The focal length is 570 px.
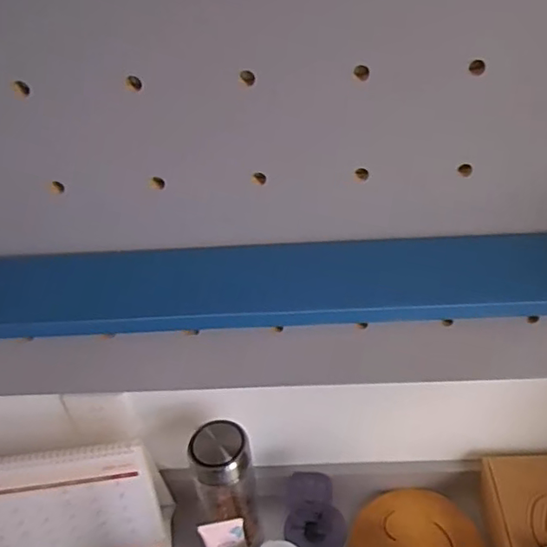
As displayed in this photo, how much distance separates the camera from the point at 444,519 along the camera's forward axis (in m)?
0.845

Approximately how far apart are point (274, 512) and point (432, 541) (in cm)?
23.5

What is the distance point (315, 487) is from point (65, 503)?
0.336m

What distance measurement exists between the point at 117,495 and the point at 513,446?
1.824ft

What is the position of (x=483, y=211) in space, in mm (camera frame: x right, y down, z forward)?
(225, -67, 593)

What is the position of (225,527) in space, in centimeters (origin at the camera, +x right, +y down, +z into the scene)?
(-5.6, 31.6, 74.0)

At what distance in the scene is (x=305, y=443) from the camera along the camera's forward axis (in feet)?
2.952

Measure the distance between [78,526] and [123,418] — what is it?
154 mm

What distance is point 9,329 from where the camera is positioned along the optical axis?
575 mm

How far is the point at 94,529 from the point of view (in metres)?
0.833

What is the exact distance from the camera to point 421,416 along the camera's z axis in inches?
34.25

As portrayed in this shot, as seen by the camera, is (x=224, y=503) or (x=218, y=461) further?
(x=224, y=503)

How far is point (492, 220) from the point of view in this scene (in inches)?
23.39

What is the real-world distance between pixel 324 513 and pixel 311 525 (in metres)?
0.026

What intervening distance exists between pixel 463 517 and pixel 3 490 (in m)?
0.646

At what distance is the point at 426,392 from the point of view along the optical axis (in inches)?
34.02

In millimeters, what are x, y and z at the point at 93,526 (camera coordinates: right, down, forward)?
(-243, 345, 826)

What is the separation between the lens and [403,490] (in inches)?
34.16

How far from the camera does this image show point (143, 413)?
2.780 ft
